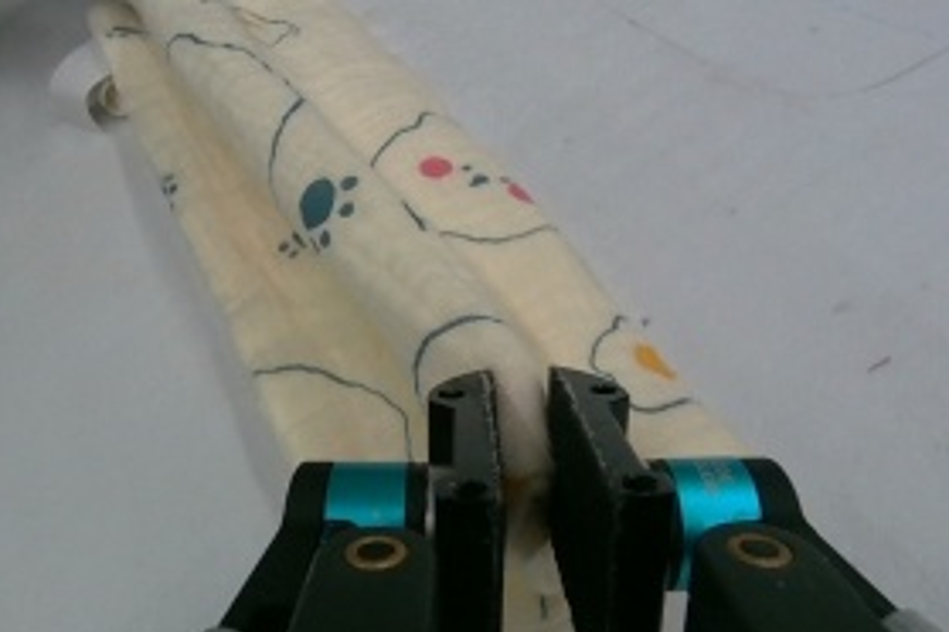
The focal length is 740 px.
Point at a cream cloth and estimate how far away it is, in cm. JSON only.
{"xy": [399, 276], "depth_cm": 14.6}
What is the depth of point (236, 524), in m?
0.158
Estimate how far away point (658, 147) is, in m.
0.183
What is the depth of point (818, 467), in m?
0.129
